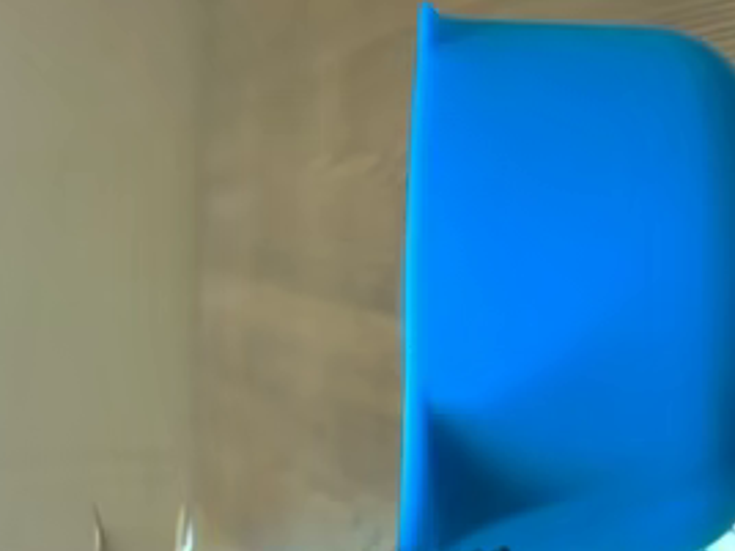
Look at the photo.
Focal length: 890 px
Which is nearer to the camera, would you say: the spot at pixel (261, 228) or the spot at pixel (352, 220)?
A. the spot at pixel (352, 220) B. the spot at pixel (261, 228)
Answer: A.
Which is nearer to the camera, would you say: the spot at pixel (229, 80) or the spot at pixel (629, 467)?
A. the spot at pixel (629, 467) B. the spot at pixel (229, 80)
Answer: A.
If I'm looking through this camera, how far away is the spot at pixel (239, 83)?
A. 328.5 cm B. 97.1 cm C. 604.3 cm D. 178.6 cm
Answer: B.
